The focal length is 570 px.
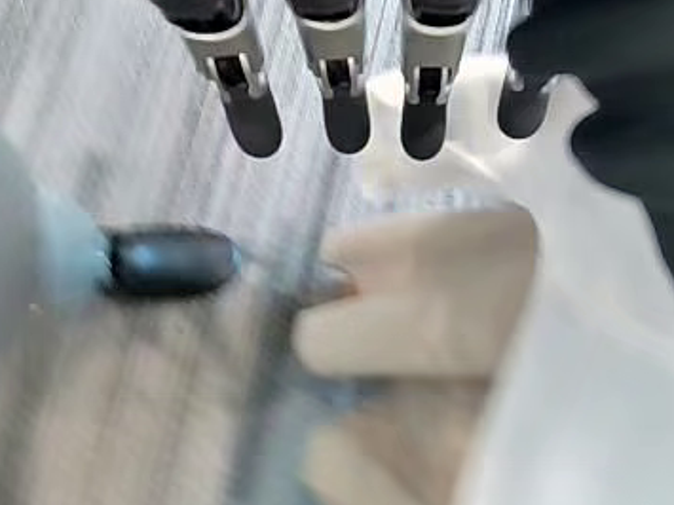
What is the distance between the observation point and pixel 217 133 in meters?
0.567

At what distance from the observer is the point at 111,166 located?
0.552 metres

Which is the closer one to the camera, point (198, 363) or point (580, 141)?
point (580, 141)

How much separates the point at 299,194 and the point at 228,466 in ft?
0.858

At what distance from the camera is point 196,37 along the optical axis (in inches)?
4.93

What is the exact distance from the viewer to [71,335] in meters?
0.544

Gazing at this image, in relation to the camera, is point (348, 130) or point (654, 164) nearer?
point (654, 164)

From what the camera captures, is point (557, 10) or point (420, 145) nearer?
point (557, 10)

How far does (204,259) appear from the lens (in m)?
0.533

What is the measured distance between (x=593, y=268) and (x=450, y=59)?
99 millimetres

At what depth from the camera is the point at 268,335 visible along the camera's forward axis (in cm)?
57.0

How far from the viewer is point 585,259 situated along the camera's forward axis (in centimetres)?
20.0

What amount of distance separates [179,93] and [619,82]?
21.86 inches

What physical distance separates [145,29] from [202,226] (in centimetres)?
20.3

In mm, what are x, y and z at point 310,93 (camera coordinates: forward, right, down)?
(584, -27, -164)

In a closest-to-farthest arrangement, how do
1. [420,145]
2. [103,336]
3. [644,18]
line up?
[644,18] → [420,145] → [103,336]

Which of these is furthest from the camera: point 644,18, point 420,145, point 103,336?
point 103,336

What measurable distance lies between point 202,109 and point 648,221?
54.4 centimetres

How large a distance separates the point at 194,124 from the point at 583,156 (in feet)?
1.760

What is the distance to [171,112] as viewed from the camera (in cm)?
56.1

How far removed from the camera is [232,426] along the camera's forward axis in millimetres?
562

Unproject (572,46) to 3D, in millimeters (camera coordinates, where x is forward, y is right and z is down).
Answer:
(59, 25, -22)

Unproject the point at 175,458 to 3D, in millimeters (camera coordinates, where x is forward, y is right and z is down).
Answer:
(555, -144, 184)
